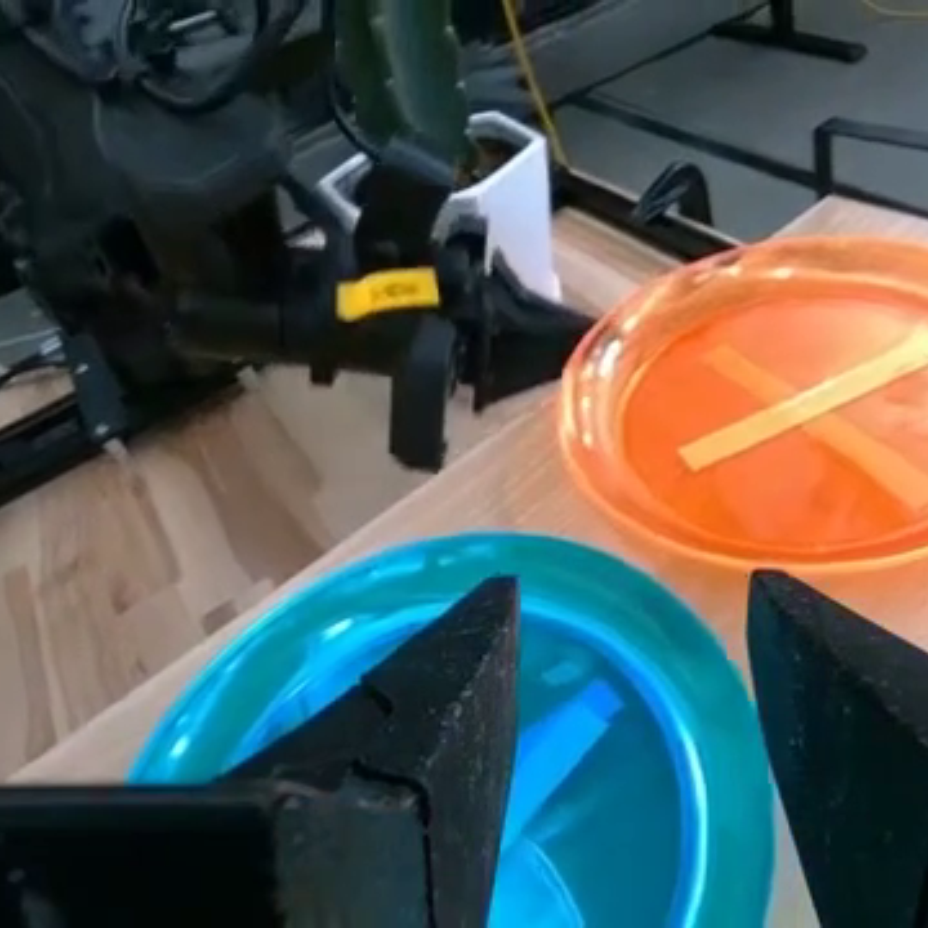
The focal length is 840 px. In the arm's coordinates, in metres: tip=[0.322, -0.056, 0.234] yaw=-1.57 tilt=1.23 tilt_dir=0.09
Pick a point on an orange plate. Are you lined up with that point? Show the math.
Orange plate: at (826, 400)
Spot straight below the gripper: (720, 862)
Offset right in the picture: about 0.052 m
Offset up in the picture: about 0.145 m
Picture right, in the arm's axes = (cos(yaw), sin(yaw)) = (cos(-1.57), sin(-1.57)) = (0.001, -1.000)
Picture up, in the arm's axes = (-sin(yaw), cos(yaw)) = (1.000, 0.001)
Move = offset right * picture right + offset up * picture up = 0.052 * (0.001, -1.000) + 0.145 * (1.000, 0.001) = (0.145, -0.052) m
New position = tip + move = (0.322, -0.056) + (0.145, -0.052) = (0.467, -0.108) m
Distance to move = sqrt(0.145^2 + (-0.052)^2) = 0.154 m
Lined up (within 0.02 m)? 0.154 >= 0.02, so no
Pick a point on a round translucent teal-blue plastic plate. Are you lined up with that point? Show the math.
Round translucent teal-blue plastic plate: at (635, 836)
Spot straight below the gripper: (720, 862)
Offset right in the picture: about -0.017 m
Offset up in the picture: about 0.009 m
Picture right, in the arm's axes = (cos(yaw), sin(yaw)) = (cos(-1.57), sin(-1.57)) = (0.001, -1.000)
Picture up, in the arm's axes = (-sin(yaw), cos(yaw)) = (1.000, 0.001)
Move = offset right * picture right + offset up * picture up = -0.017 * (0.001, -1.000) + 0.009 * (1.000, 0.001) = (0.009, 0.017) m
New position = tip + move = (0.322, -0.056) + (0.009, 0.017) = (0.331, -0.039) m
Distance to move = sqrt(0.009^2 + 0.017^2) = 0.019 m
Lined up (within 0.02 m)? 0.019 < 0.02, so yes
